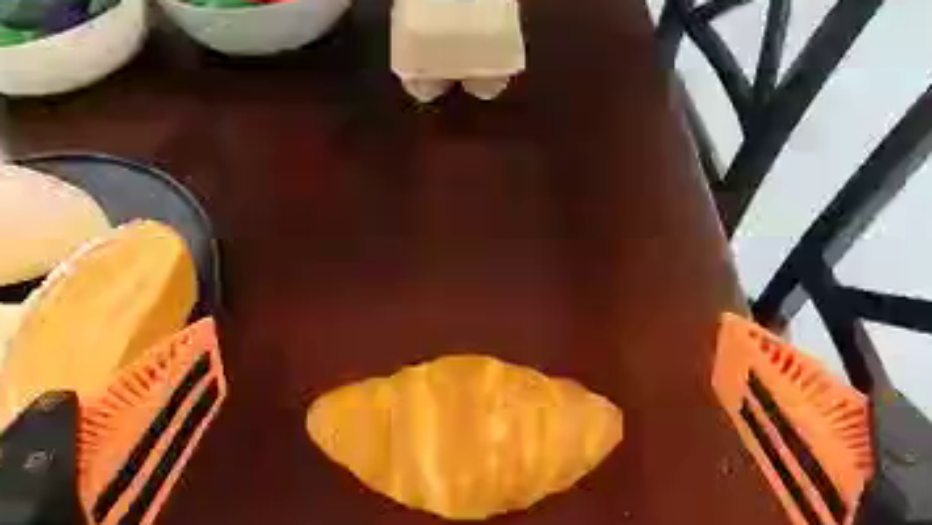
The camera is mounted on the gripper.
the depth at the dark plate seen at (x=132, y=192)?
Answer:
The estimated depth of the dark plate seen at (x=132, y=192) from the camera is 16.1 in.
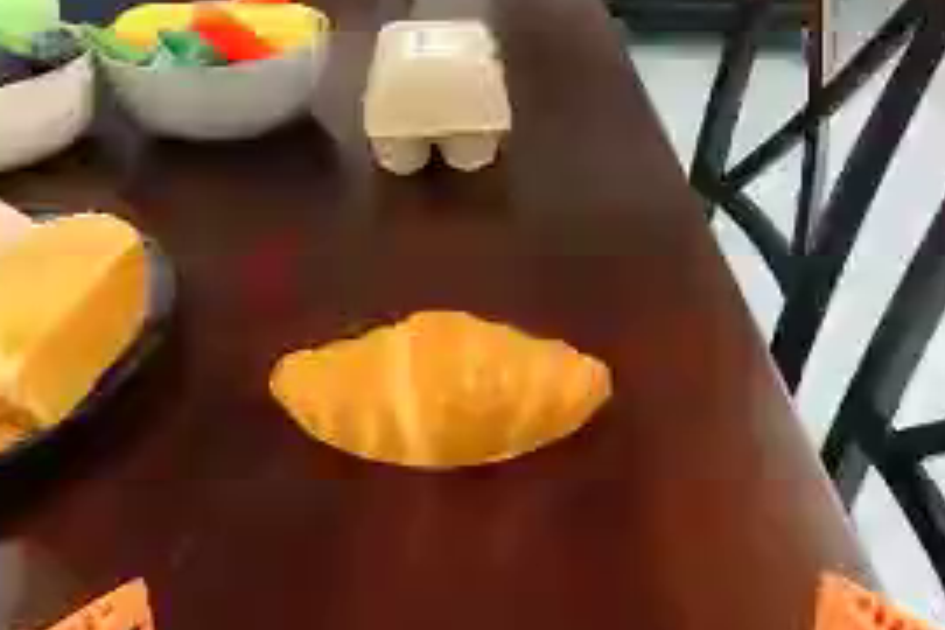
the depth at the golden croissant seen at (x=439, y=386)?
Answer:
The estimated depth of the golden croissant seen at (x=439, y=386) from the camera is 13.3 in.
